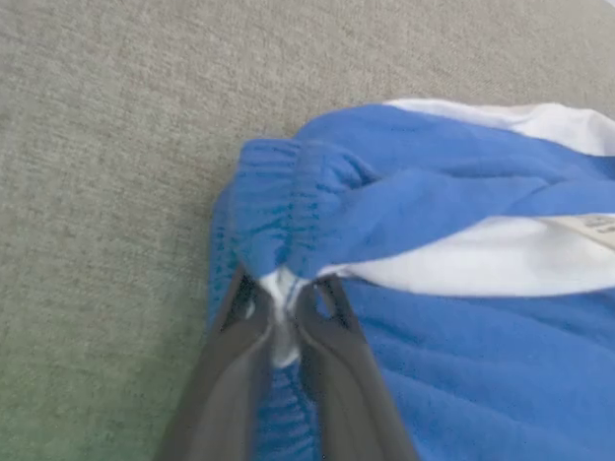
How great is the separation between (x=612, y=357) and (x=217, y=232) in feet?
0.454

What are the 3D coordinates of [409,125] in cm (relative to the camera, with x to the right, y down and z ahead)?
(3.0, -3.2, 14.9)

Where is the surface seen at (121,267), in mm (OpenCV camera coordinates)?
(-40, 8, 101)

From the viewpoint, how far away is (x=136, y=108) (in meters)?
0.110

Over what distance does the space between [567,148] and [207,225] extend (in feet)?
0.495

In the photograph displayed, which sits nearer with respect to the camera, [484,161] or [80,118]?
[80,118]

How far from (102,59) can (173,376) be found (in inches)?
2.92

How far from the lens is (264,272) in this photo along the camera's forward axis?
0.097 metres

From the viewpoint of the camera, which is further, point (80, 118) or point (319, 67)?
point (319, 67)

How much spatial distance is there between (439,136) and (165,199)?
8.9 centimetres

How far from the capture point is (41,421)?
0.288 feet

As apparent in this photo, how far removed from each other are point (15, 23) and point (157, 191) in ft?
0.158

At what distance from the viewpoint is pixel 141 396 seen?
9.8cm

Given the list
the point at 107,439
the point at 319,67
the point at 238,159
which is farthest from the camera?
the point at 319,67

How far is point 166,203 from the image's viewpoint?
4.26 inches

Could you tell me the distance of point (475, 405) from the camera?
0.422ft

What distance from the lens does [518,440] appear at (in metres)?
0.127

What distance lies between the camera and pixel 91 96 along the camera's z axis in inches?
4.13

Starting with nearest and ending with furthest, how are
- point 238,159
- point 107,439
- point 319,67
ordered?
point 107,439 < point 238,159 < point 319,67

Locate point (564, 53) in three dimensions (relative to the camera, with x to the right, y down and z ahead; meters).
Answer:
(0.111, -0.077, 0.216)

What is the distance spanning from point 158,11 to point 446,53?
102 mm

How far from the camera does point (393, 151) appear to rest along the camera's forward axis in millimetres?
142

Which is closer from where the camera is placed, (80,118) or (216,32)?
(80,118)
